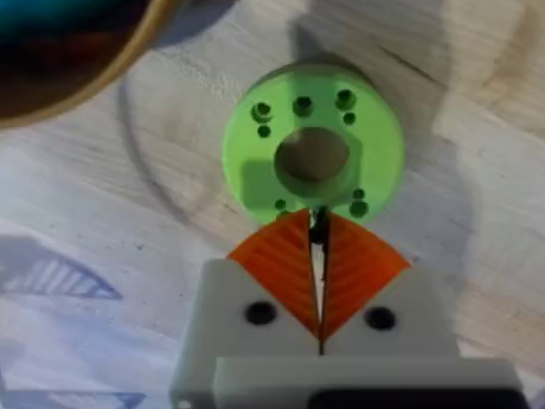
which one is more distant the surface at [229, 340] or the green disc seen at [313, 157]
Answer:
The green disc seen at [313, 157].
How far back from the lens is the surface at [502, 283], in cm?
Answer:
26.0 centimetres.
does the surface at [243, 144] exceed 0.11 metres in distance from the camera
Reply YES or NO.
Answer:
YES.
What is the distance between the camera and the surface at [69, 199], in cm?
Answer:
25.4 centimetres.
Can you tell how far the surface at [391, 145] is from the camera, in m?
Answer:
0.201 metres.
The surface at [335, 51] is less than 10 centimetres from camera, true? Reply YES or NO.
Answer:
NO.
